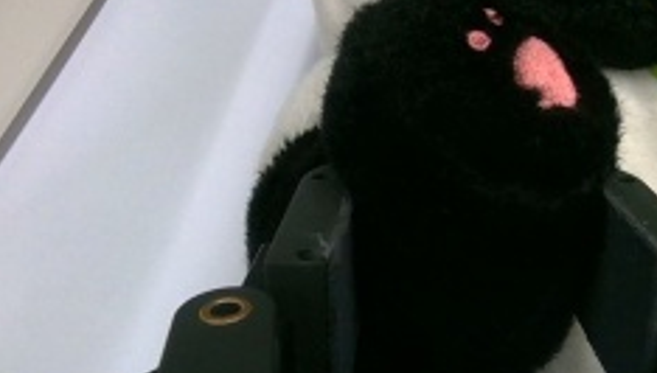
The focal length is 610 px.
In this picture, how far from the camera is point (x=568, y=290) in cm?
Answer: 9.3
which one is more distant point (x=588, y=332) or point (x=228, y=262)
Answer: point (x=228, y=262)
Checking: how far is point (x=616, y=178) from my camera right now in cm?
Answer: 9.5
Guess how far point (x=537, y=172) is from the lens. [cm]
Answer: 8.8
